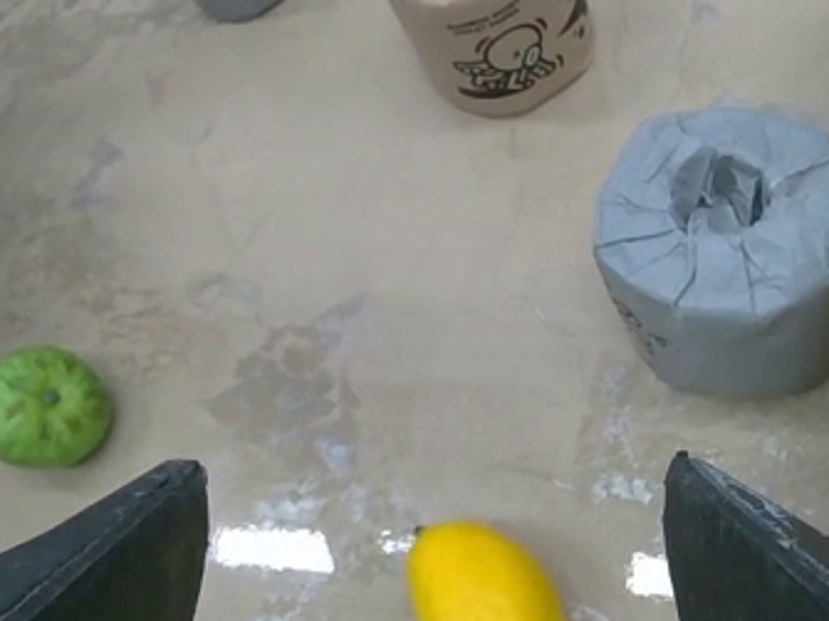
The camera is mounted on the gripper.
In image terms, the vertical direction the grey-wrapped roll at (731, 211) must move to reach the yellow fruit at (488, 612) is down.
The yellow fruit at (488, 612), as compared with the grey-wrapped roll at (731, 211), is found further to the left in the image.
